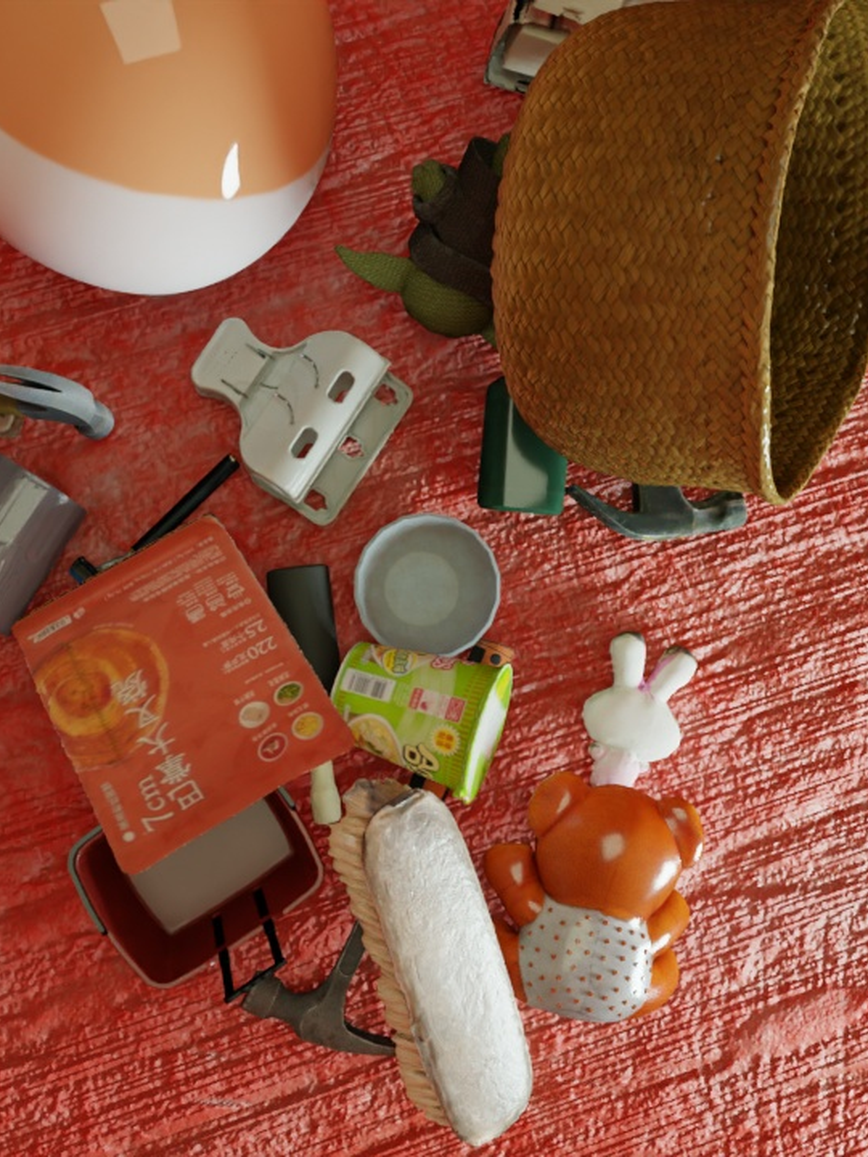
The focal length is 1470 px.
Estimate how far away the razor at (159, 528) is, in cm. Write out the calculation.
Edges: (73, 580), (240, 466)
Actual size across the view ≈ 14.6 cm
Apparent size = √((240 - 73)² + (580 - 466)²) = 202 px
Distance from the camera = focal length · actual size / apparent size = 1470 · 14.6 / 202 = 106.2 cm
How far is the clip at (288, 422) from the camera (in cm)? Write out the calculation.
Edges: (204, 345), (375, 461)
Actual size across the view ≈ 14.7 cm
Apparent size = √((375 - 204)² + (461 - 345)²) = 207 px
Distance from the camera = focal length · actual size / apparent size = 1470 · 14.7 / 207 = 104.4 cm
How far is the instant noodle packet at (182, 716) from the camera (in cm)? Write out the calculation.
Edges: (100, 572), (240, 811)
Actual size across the view ≈ 18.1 cm
Apparent size = √((240 - 100)² + (811 - 572)²) = 277 px
Distance from the camera = focal length · actual size / apparent size = 1470 · 18.1 / 277 = 96.1 cm
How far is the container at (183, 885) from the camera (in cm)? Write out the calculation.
Edges: (97, 931), (301, 818)
Actual size across the view ≈ 15.3 cm
Apparent size = √((301 - 97)² + (931 - 818)²) = 233 px
Distance from the camera = focal length · actual size / apparent size = 1470 · 15.3 / 233 = 96.5 cm
